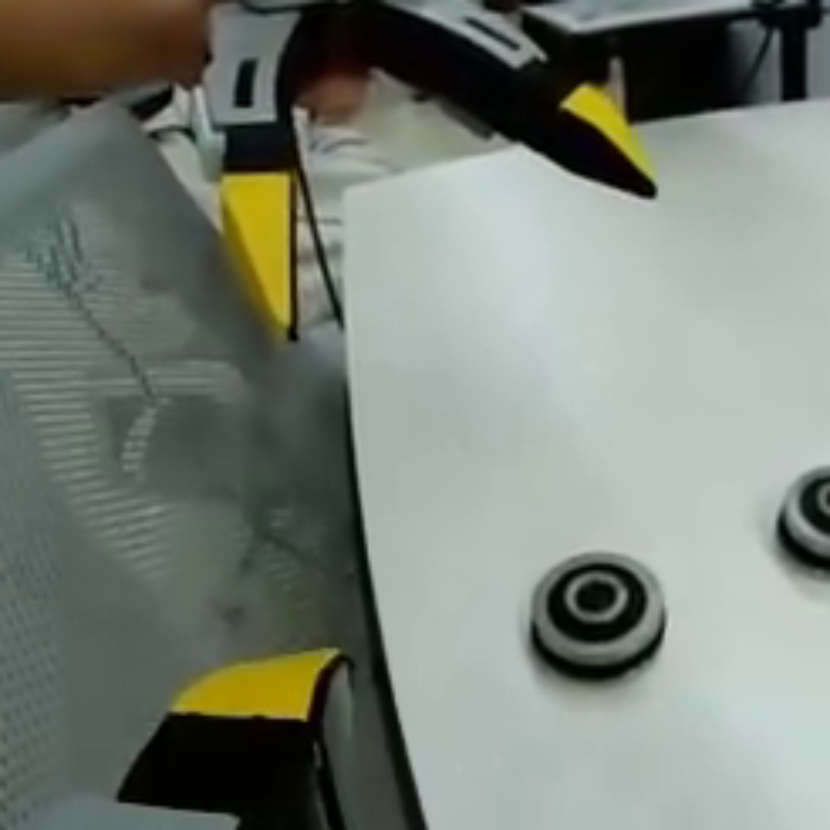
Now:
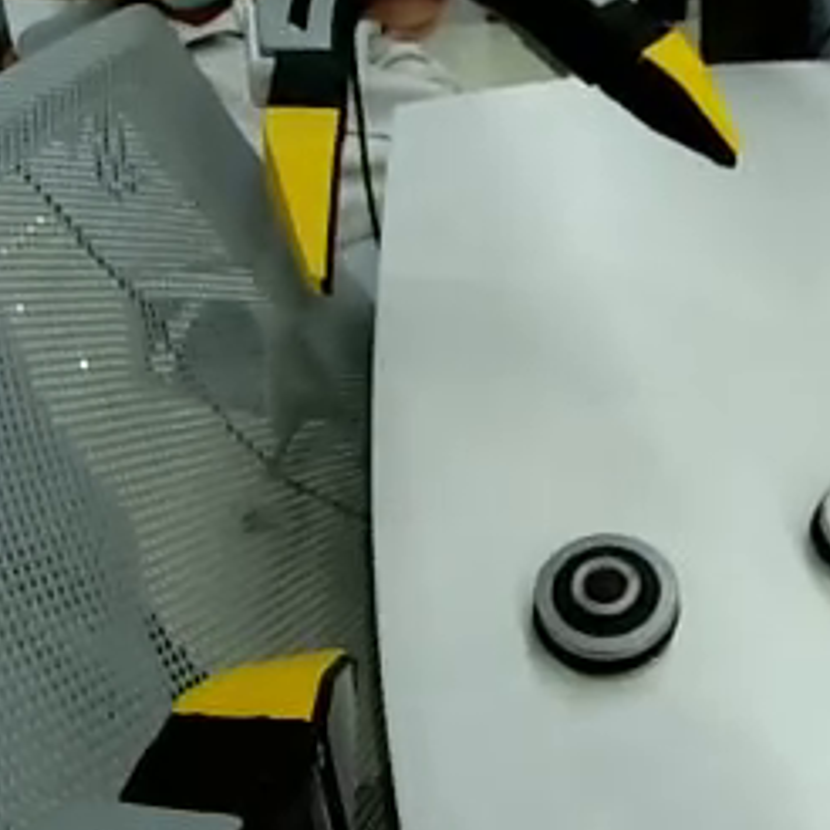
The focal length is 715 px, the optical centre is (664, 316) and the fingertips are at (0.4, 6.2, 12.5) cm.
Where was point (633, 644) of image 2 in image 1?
[626, 648]
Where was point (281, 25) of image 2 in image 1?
[228, 105]
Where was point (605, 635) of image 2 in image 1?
[599, 642]
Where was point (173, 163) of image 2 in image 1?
[143, 253]
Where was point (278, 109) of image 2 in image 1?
[234, 177]
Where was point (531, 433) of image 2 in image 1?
[507, 472]
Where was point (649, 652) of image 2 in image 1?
[641, 655]
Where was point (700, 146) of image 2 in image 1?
[622, 184]
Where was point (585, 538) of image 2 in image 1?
[573, 557]
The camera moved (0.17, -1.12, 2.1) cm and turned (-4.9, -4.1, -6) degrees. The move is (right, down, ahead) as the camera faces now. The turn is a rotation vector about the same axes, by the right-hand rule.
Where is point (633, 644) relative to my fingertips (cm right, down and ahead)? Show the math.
In image 1: (626, 648)
Lens distortion: significant, but it mostly cancels in the depth
Without the rotation = (626, 648) rotated by (4.9, 4.1, 6) degrees = (647, 573)
Disparity in y = 573 - 644 = -71 px
Pixels from centre = 573 - 316 = 257 px
Depth = (focal length * move down - pixels from centre * move ahead) / disparity = (715 * (-1.12) - 257 * 2.1) / (-71) = (-800.8 - 539.7) / (-71) = -1340.5 / (-71) = 18.9 cm
Right of the camera: about -0.9 cm
Down from the camera: about 9.4 cm
From the fingertips = (right, down, depth) - fingertips = (-0.9, 9.4, 18.9) - (0.4, 6.2, 12.5) = (-1.3, 3.2, 6.4) cm
Between the fingers? no
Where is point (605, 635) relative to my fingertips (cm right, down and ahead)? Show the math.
In image 1: (599, 642)
Lens distortion: significant, but it mostly cancels in the depth
Without the rotation = (599, 642) rotated by (4.9, 4.1, 6) degrees = (622, 564)
Disparity in y = 564 - 635 = -71 px
Pixels from centre = 564 - 316 = 248 px
Depth = (focal length * move down - pixels from centre * move ahead) / disparity = (715 * (-1.12) - 248 * 2.1) / (-71) = (-800.8 - 520.8) / (-71) = -1321.6 / (-71) = 18.6 cm
Right of the camera: about -1.7 cm
Down from the camera: about 9.0 cm
From the fingertips = (right, down, depth) - fingertips = (-1.7, 9.0, 18.6) - (0.4, 6.2, 12.5) = (-2.1, 2.8, 6.1) cm
Between the fingers? no
